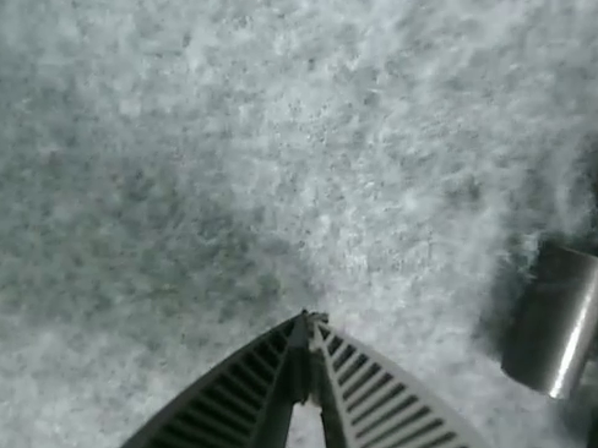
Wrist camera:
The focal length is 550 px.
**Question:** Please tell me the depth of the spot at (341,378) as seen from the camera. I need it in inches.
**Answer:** It's 4 in away.

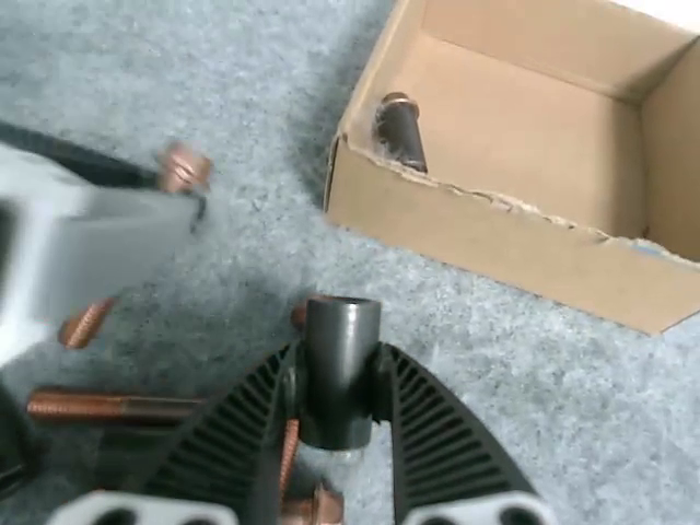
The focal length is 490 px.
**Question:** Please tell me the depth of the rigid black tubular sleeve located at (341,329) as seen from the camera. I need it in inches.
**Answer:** It's 5 in away.

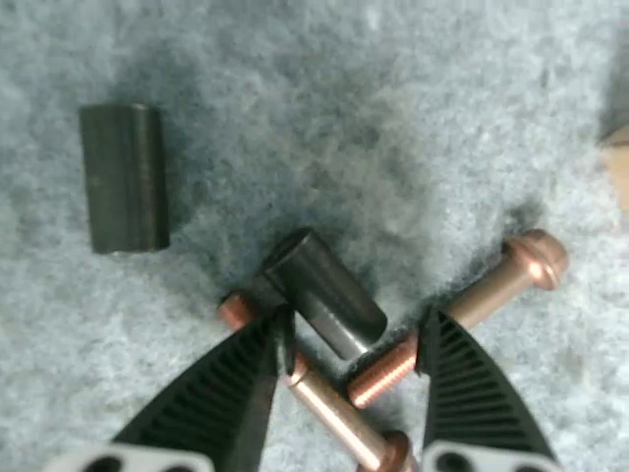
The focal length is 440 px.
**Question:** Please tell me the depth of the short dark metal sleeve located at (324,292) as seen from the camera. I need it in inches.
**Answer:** It's 5 in away.

